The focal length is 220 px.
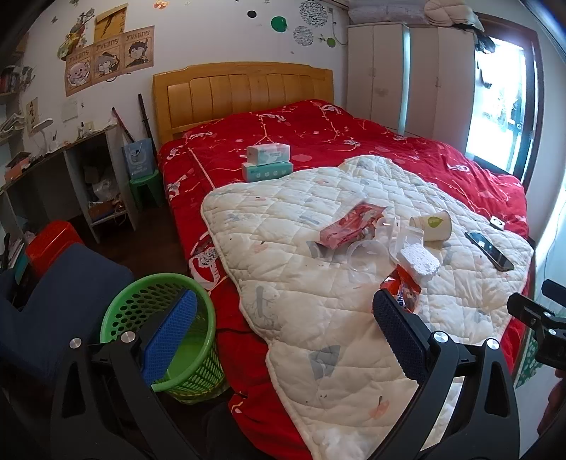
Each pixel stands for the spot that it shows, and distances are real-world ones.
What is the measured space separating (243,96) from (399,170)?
1467 mm

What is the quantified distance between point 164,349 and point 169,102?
1.832 metres

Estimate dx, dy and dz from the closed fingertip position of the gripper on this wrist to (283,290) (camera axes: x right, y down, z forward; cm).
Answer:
(-0.1, 5.4, 17.4)

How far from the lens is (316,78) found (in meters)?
1.846

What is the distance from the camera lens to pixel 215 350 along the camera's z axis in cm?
34.7

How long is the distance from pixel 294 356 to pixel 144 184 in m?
1.687

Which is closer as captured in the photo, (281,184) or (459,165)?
(281,184)

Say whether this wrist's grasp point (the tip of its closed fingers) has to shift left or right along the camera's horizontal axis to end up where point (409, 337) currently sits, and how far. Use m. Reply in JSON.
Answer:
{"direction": "right", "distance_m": 0.050}

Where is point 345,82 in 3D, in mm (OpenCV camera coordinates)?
(724, -1744, 2106)

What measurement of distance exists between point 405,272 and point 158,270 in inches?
46.71

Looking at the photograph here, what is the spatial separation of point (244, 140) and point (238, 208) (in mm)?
808

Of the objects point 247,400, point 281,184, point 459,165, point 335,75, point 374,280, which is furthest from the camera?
point 335,75

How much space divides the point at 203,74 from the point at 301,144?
3.654 ft

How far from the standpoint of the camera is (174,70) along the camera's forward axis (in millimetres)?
1255

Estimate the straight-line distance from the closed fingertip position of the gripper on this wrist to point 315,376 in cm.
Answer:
16.6

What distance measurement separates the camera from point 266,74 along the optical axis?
1.604m

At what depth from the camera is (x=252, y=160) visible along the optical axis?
682 millimetres

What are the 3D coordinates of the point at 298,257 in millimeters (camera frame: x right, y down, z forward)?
(22, 46, 355)

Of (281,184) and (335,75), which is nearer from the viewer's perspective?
(281,184)

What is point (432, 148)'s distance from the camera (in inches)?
44.86

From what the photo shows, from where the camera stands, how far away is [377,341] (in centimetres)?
22.7

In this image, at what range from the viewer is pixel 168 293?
1.472ft

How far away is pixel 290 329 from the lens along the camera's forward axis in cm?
25.8

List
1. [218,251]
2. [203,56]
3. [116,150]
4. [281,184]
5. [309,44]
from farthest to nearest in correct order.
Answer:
[309,44] → [203,56] → [116,150] → [281,184] → [218,251]

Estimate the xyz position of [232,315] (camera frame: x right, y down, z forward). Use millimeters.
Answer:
(-91, 150, 348)

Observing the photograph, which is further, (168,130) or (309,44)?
(309,44)

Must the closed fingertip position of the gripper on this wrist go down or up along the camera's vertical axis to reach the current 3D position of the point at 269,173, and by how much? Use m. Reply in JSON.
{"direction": "up", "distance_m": 0.214}
